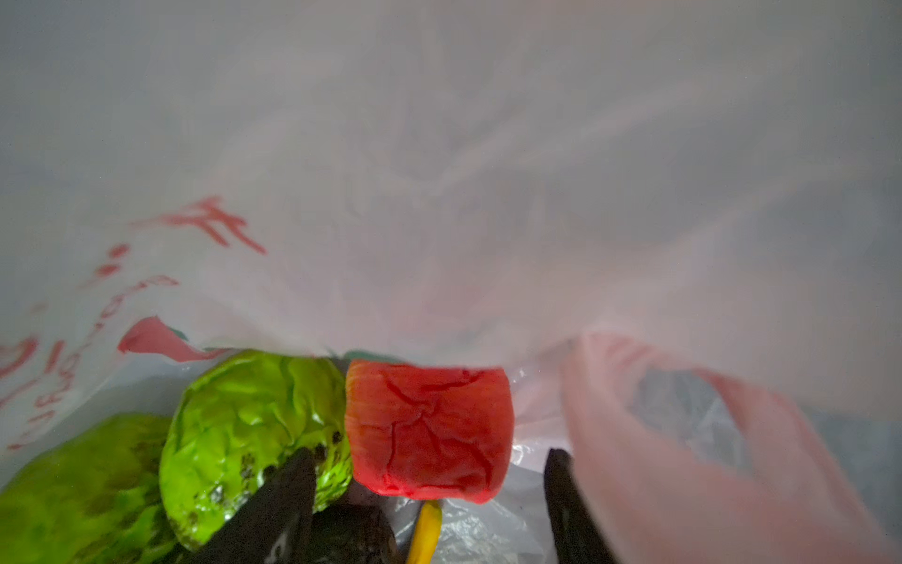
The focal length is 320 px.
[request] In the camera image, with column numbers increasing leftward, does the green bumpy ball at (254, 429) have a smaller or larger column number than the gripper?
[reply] larger
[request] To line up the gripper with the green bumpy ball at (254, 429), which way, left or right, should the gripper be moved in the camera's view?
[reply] left
